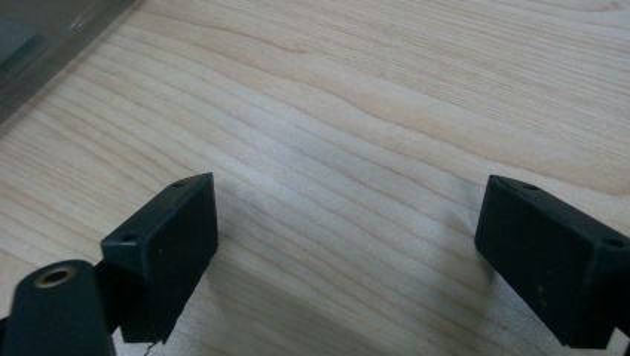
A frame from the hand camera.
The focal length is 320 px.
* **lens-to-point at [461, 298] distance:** 9.3 cm
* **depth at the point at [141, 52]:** 14.1 cm
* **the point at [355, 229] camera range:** 10.3 cm
